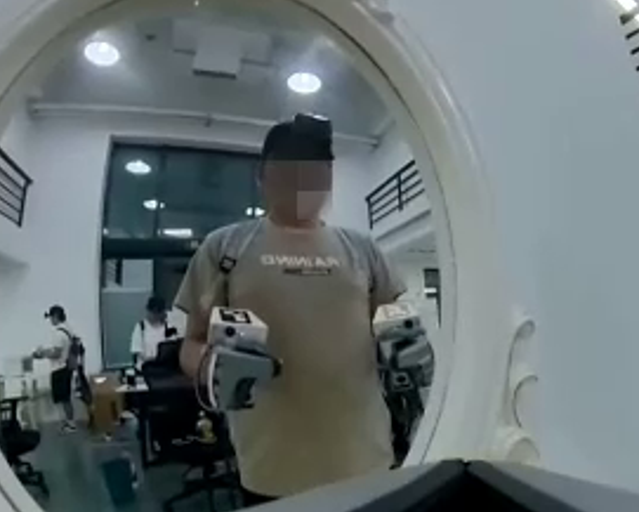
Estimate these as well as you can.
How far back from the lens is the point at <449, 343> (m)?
0.342 metres.

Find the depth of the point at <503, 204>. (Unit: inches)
15.6 inches.

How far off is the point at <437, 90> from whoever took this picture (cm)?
35.9 centimetres.

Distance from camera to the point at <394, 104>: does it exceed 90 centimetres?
No.

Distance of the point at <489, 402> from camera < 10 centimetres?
No.

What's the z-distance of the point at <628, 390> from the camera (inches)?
16.3 inches.

